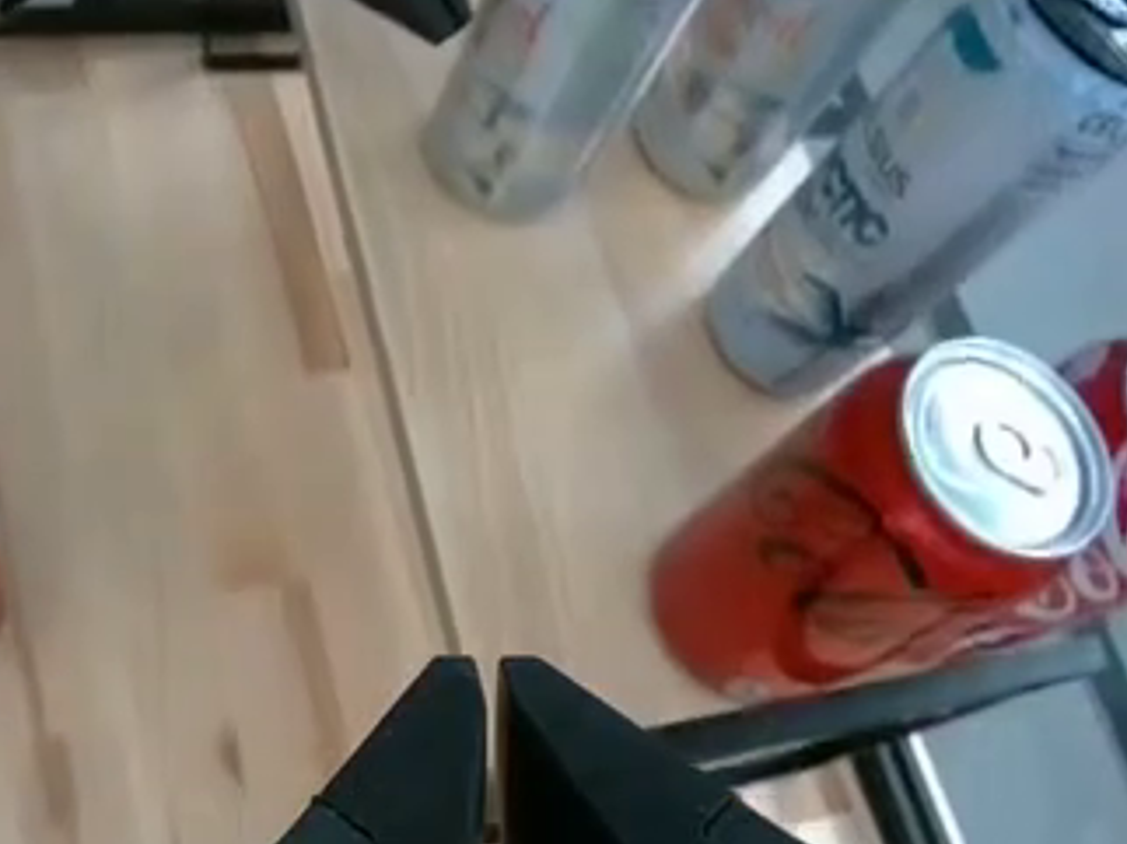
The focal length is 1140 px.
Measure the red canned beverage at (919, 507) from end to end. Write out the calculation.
True size: about 12.3 cm
Edges: (708, 684), (1065, 386)
Size in the image = sqrt((1065 - 708)^2 + (684 - 386)^2) = 465 px
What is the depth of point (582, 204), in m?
0.412
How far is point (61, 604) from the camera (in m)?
0.455
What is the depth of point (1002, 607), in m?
0.256
